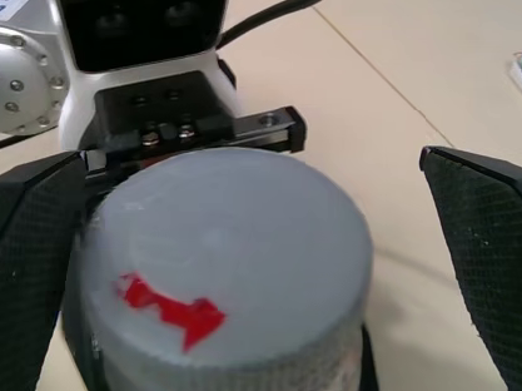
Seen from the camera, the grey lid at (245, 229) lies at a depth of 7.9 cm.
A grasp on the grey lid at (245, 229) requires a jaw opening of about 4.5 cm.
